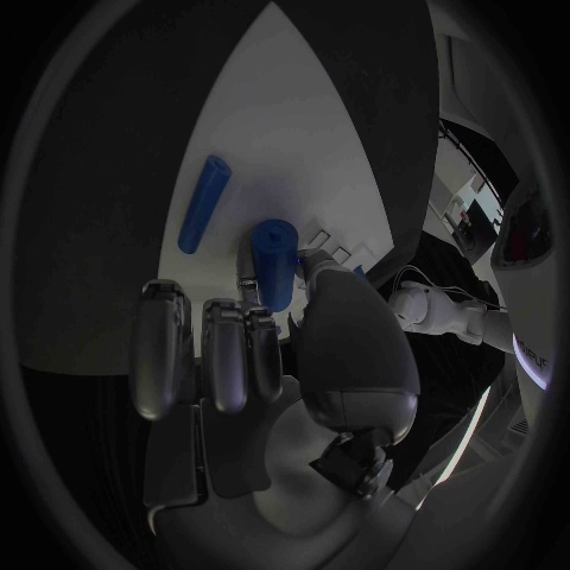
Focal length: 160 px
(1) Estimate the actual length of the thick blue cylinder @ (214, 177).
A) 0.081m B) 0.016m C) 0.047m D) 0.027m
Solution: C
